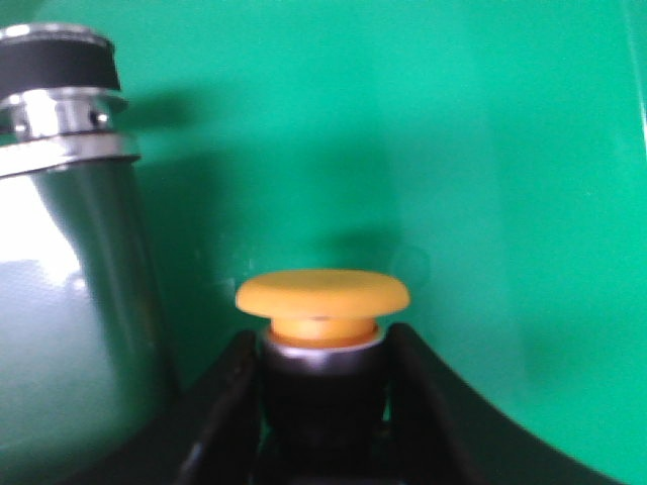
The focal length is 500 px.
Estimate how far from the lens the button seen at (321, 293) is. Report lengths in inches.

4.0 inches

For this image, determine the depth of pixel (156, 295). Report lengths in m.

0.111 meters

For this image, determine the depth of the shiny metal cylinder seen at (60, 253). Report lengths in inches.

3.9 inches

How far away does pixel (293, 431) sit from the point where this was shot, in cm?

10.1 centimeters

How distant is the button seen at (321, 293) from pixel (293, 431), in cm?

2.8 centimeters

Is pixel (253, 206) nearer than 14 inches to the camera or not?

Yes

